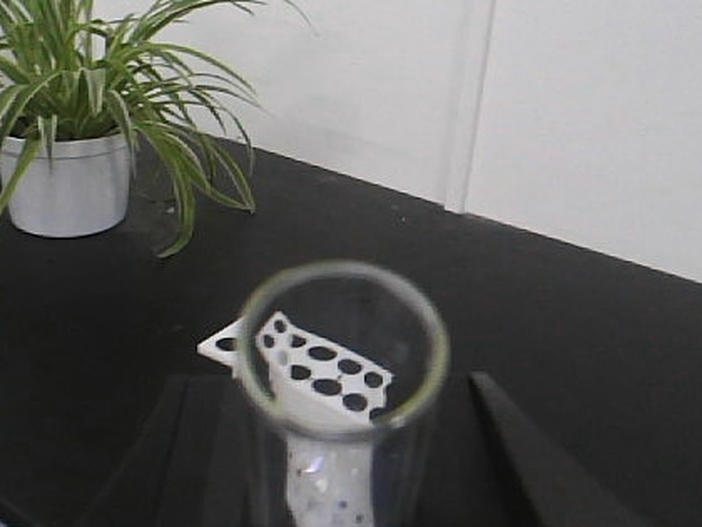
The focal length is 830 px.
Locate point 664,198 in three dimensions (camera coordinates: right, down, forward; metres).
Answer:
(0.376, -0.079, 1.011)

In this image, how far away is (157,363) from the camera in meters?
0.773

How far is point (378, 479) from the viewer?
85 millimetres

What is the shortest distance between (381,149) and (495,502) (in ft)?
3.678

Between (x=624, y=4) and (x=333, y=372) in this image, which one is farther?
(x=624, y=4)

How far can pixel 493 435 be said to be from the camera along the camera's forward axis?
0.330 ft

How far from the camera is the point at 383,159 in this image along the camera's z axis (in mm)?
1203

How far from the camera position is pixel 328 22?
116.8 centimetres

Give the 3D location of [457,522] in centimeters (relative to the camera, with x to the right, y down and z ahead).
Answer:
(1.1, 2.8, 9.1)

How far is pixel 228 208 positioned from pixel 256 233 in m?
0.083

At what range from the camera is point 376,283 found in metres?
0.100

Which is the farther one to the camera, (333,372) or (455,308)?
(455,308)

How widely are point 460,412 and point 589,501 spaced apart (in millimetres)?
25

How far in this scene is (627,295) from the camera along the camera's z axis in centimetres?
98.0

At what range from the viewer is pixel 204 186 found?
1099mm

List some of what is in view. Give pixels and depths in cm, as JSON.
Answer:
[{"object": "white pot", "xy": [66, 181], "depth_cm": 93.9}]

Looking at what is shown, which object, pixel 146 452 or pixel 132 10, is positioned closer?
pixel 146 452

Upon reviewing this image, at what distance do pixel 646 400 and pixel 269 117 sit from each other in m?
0.730
